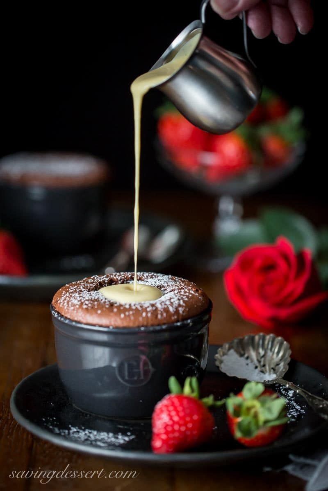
Please work out how wide the bowl of strawberries seen at column 234, row 149 is. Report lengths in cm. Round it. Format: JSON
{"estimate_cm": 14}

Check the length of the gray ceramic ramekin seen at column 127, row 361. Report lengths in cm. Round it. Format: JSON
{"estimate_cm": 8}

From this photo, how wide is the glass pedestal bowl seen at column 224, row 192 in cm? Round it. Format: JSON
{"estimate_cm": 12}

How much is the distance from the gray ceramic ramekin seen at column 127, row 361 to the silver serving utensil seen at column 145, row 247 in cm? Round it. Format: JSON
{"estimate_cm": 38}

For the strawberry seen at column 182, row 419, is its width over 2 cm? Format: JSON
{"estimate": true}

The cracked souffle crust seen at column 130, row 314 — real length in cm? Round it. Format: JSON
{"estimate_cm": 9}

